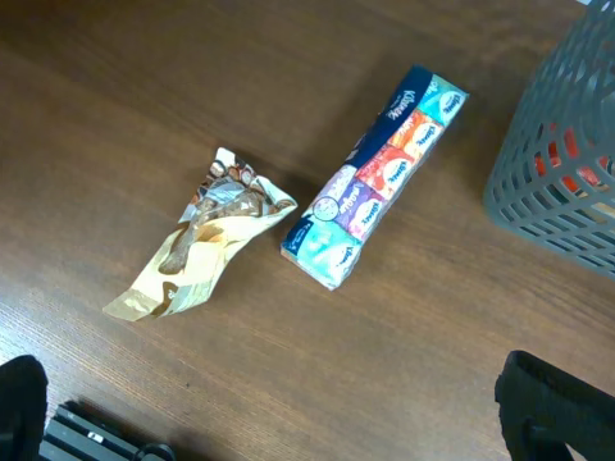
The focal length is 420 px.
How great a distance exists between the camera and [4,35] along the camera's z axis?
0.509 metres

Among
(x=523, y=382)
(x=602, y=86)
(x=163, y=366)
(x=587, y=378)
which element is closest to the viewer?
(x=523, y=382)

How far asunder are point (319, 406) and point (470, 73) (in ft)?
1.486

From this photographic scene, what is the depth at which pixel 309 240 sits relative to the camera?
42.1cm

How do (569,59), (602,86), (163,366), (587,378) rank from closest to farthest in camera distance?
1. (602,86)
2. (569,59)
3. (163,366)
4. (587,378)

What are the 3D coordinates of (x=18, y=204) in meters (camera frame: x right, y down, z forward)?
(-0.334, -0.030, 0.464)

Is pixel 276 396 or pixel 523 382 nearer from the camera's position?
pixel 523 382

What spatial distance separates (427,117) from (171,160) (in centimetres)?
29.8

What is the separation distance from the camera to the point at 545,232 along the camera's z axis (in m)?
0.441

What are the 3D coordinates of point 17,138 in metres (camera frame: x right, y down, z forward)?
(-0.348, -0.110, 0.481)

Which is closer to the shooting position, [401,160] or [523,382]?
[523,382]

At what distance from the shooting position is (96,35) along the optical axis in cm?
51.9

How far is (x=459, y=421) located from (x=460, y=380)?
0.042 m

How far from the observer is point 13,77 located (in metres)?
0.498

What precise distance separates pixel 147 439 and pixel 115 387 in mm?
64

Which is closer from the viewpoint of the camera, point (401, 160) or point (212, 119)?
point (401, 160)

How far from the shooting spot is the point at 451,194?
20.03 inches

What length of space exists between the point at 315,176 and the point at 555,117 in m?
0.247

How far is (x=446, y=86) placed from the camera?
472 mm

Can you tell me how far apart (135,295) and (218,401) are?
143mm

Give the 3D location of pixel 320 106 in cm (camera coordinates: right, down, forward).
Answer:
(1.6, -15.4, 52.1)

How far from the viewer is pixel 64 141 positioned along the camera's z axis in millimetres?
485

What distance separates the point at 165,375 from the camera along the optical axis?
43.7cm
